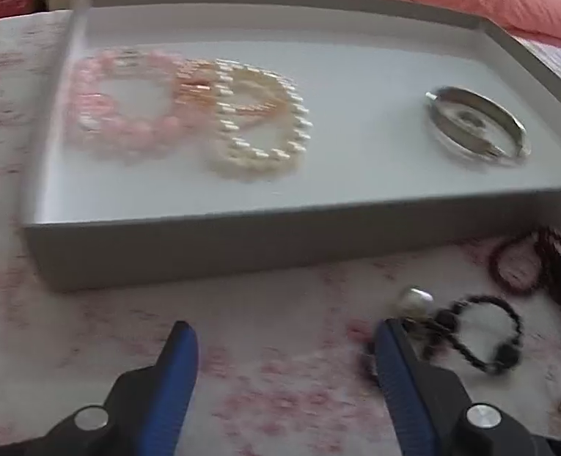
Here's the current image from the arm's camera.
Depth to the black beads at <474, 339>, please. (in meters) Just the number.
0.160
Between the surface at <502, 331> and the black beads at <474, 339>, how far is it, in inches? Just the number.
0.6
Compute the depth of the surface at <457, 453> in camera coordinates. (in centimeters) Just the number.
7.1
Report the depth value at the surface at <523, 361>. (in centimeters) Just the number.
15.6
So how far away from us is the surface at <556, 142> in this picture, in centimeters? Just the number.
27.5
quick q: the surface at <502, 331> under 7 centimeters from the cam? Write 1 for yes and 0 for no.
0
